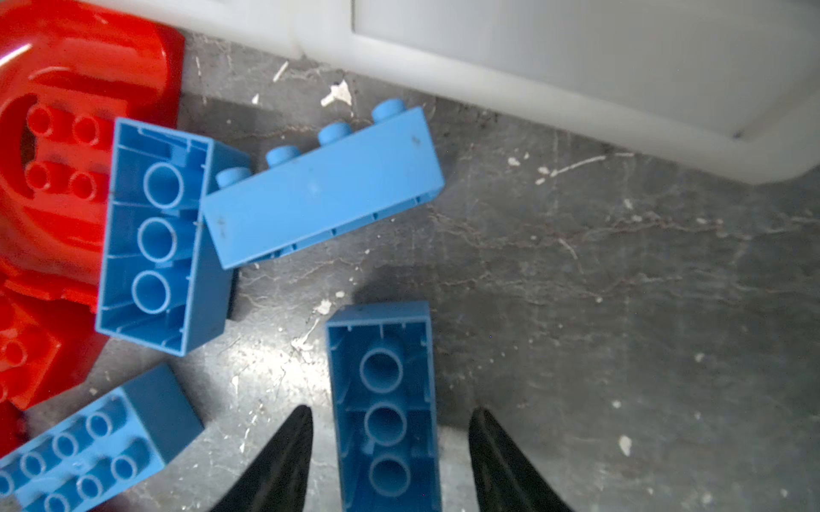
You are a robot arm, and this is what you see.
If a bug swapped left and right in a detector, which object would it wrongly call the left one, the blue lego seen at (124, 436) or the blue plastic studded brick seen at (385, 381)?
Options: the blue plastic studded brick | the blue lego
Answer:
the blue plastic studded brick
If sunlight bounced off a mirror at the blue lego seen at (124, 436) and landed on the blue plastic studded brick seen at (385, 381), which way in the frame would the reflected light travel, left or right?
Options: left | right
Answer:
right
